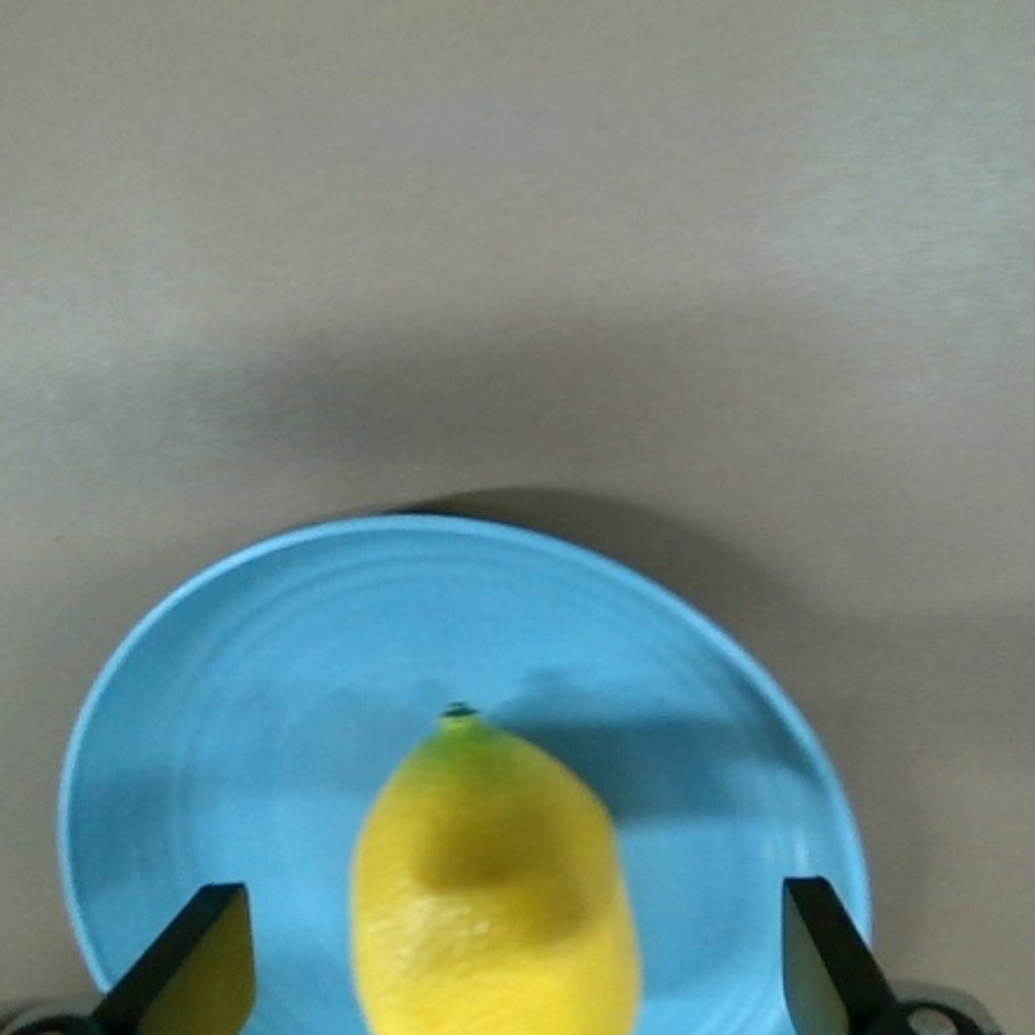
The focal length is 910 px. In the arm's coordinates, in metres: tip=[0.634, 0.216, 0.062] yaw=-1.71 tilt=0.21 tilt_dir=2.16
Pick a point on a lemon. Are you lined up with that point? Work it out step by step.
Lemon: pixel (493, 931)
Going straight down, the gripper lands at: (538, 836)
Error right in the image ≈ -0.006 m
Error up in the image ≈ -0.013 m
Image right, in the arm's axes = (cos(yaw), sin(yaw)) = (cos(-1.71), sin(-1.71)) = (-0.139, -0.990)
Image up, in the arm's axes = (-sin(yaw), cos(yaw)) = (0.990, -0.139)
Move = error right * image right + error up * image up = -0.006 * (-0.139, -0.990) + (-0.013) * (0.990, -0.139) = (-0.012, 0.008) m
Goal = tip + move = (0.634, 0.216) + (-0.012, 0.008) = (0.622, 0.224) m
Distance to move = sqrt((-0.012)^2 + 0.008^2) = 0.014 m
Lined up (within 0.02 m)? 0.014 < 0.02, so yes
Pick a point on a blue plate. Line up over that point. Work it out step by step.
Blue plate: pixel (243, 728)
Going straight down, the gripper lands at: (538, 836)
Error right in the image ≈ -0.084 m
Error up in the image ≈ 0.000 m
Image right, in the arm's axes = (cos(yaw), sin(yaw)) = (cos(-1.71), sin(-1.71)) = (-0.139, -0.990)
Image up, in the arm's axes = (-sin(yaw), cos(yaw)) = (0.990, -0.139)
Move = error right * image right + error up * image up = -0.084 * (-0.139, -0.990) + 0.000 * (0.990, -0.139) = (0.012, 0.083) m
Goal = tip + move = (0.634, 0.216) + (0.012, 0.083) = (0.646, 0.299) m
Distance to move = sqrt(0.012^2 + 0.083^2) = 0.084 m
Lined up before moving (within 0.02 m)? 0.084 >= 0.02, so no
